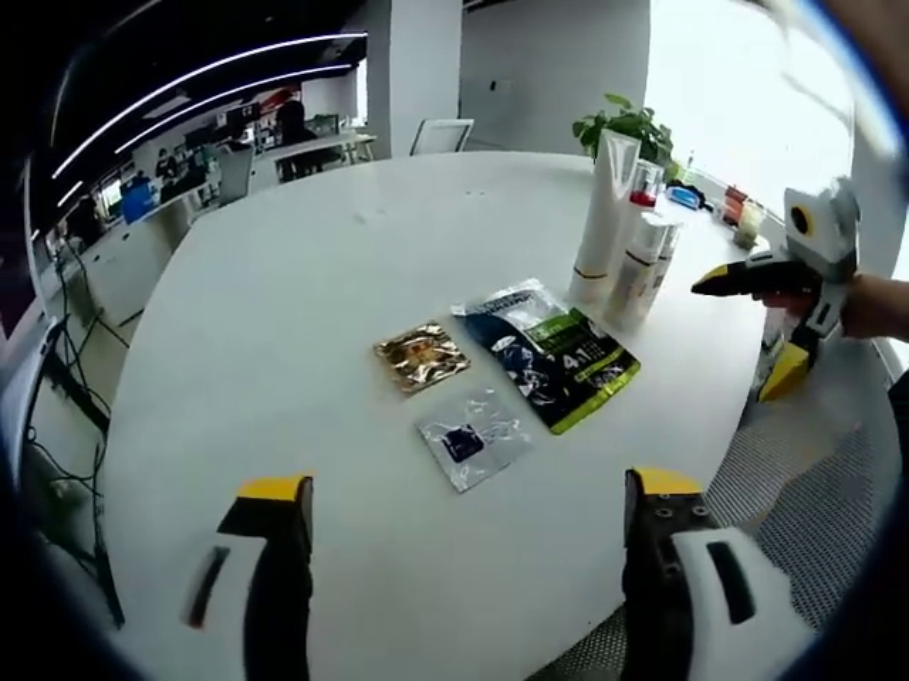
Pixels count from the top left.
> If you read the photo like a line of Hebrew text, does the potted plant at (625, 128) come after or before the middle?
before
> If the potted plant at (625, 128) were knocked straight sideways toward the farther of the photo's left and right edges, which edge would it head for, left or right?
left
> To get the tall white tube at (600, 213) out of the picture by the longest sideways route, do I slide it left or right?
left
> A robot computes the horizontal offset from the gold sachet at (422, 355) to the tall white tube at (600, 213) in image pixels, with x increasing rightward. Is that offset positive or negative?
positive
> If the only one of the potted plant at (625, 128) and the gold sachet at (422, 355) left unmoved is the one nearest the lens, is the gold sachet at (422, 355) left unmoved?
yes
